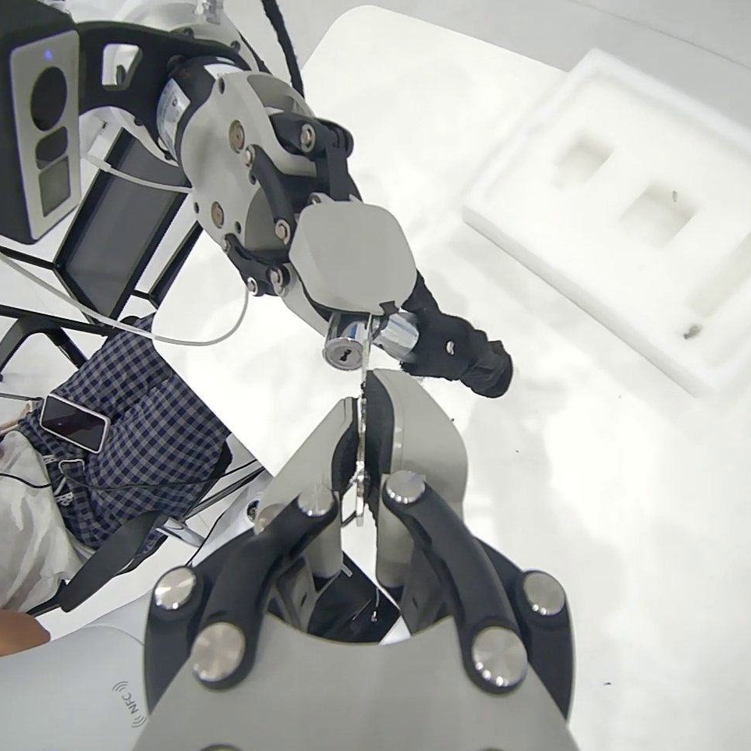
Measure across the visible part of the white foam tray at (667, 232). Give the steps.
Actual span ≈ 21.4 cm
Edge pixels: (589, 312), (733, 122)
Span in pixels = √((733 - 589)² + (312 - 122)²) = 238 px
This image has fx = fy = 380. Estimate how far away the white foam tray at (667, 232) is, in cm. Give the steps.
Depth = focal length · actual span / span in pixels = 380 · 21.4 / 238 = 34.2 cm
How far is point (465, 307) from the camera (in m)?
0.424
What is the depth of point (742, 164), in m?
0.295
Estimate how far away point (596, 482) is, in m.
0.366
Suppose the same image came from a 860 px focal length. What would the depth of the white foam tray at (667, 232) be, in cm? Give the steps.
Depth = focal length · actual span / span in pixels = 860 · 21.4 / 238 = 77.3 cm
